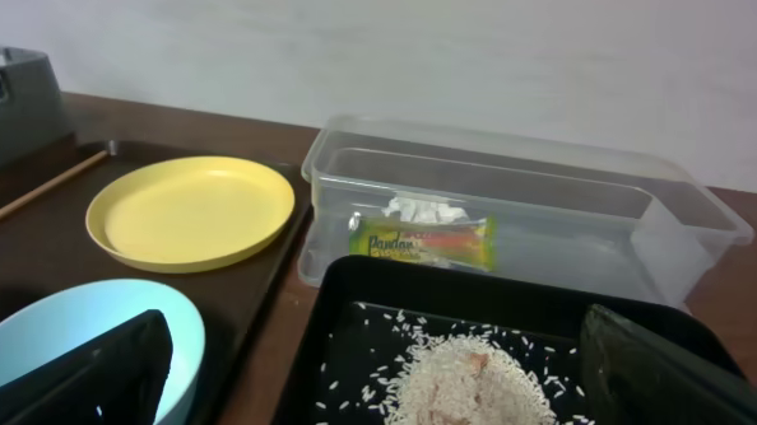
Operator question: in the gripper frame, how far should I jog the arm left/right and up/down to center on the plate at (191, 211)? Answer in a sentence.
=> Move 17.2 cm to the left and 11.2 cm down.
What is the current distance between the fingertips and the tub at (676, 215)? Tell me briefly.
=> About 36.5 cm from the tub.
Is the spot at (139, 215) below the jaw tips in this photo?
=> No.
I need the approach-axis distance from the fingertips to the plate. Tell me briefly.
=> Around 28.6 cm to go.
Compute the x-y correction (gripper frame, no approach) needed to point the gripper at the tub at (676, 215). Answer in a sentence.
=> The in-plane displacement from the gripper axis to the tub at (676, 215) amounts to 26.1 cm to the right and 9.0 cm down.
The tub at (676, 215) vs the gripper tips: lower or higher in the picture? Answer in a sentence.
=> In the picture, the tub at (676, 215) appears higher than the gripper tips.
